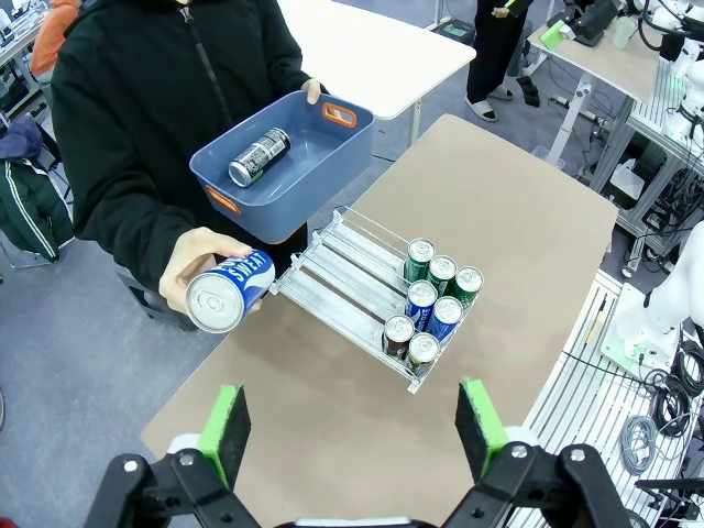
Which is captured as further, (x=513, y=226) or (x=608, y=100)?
(x=608, y=100)

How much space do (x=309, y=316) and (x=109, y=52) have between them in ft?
2.10

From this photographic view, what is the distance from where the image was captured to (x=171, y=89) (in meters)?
0.59

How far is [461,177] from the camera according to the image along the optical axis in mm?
995

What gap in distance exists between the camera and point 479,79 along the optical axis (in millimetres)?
2219

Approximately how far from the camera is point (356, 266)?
87.3cm

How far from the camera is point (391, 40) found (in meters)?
1.38

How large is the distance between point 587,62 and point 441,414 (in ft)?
5.16

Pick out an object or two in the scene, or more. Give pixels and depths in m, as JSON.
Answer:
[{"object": "dispenser", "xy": [336, 271], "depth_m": 0.866}]

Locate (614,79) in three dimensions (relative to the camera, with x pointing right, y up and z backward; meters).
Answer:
(1.106, 0.790, -1.289)

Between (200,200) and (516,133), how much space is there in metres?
2.23

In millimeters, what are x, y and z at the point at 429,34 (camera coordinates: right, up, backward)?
(308, 942, -1403)

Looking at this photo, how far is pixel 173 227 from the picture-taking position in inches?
19.19

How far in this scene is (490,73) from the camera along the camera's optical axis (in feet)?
7.05

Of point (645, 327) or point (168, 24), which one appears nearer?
point (168, 24)

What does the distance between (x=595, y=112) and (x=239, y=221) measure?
2982 millimetres

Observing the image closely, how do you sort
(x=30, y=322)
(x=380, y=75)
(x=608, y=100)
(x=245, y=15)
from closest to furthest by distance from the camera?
1. (x=245, y=15)
2. (x=380, y=75)
3. (x=30, y=322)
4. (x=608, y=100)

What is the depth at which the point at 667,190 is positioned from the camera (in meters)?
1.71
